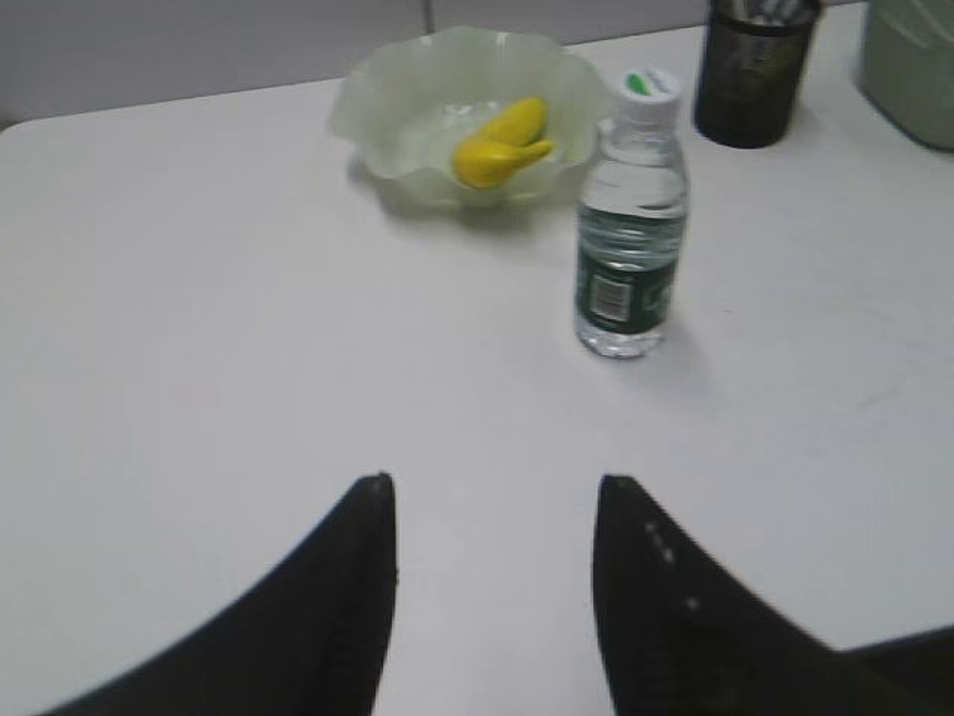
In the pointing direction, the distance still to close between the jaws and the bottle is 27.8cm.
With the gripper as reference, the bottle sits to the right.
